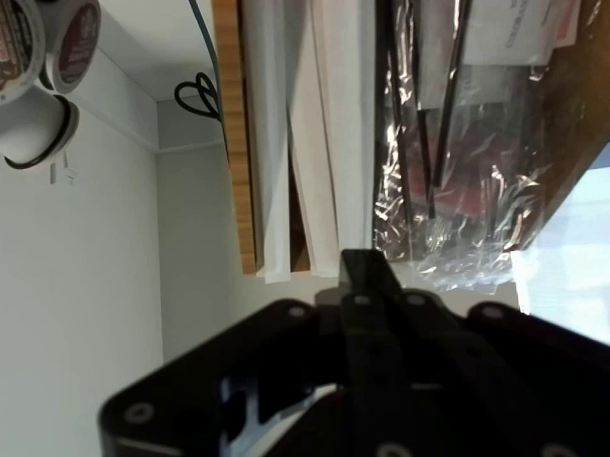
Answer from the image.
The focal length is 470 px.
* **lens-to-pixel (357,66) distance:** 7.5 inches
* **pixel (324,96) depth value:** 7.9 inches
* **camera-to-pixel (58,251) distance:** 24.3 inches
